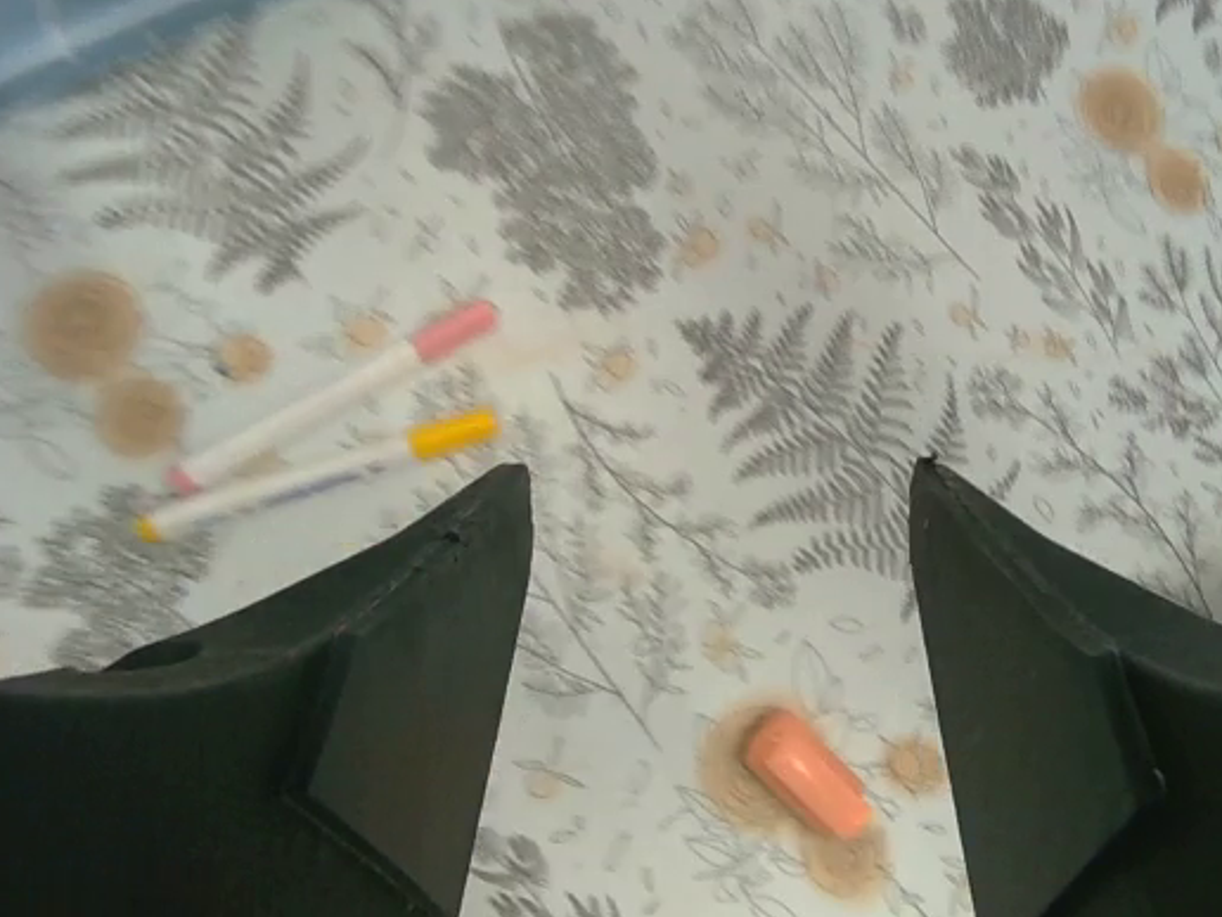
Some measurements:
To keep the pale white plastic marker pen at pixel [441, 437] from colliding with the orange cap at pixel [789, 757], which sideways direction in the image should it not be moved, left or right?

Right.

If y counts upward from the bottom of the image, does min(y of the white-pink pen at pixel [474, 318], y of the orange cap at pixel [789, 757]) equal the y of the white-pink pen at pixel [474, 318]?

No.

